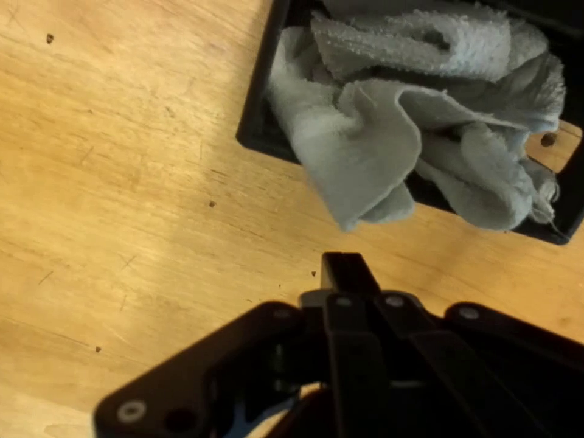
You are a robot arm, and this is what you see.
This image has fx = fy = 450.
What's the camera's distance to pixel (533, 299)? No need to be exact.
Depth: 350 millimetres.

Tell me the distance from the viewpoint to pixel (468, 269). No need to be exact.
339 millimetres or so.

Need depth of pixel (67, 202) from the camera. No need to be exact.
Somewhere near 309 millimetres.

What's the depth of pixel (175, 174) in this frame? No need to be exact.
I'd say 303 millimetres.

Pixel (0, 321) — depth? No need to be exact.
Depth: 352 millimetres.

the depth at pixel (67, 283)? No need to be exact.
Looks like 338 millimetres.

